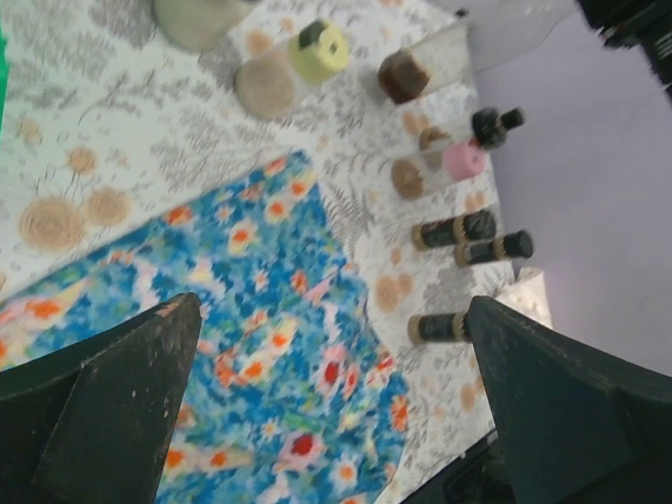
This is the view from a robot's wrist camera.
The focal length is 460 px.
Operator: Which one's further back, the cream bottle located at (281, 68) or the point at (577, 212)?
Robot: point at (577, 212)
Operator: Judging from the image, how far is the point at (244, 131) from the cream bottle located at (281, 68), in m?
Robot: 0.075
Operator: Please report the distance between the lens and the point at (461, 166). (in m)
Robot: 0.555
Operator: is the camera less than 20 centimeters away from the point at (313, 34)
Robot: No.
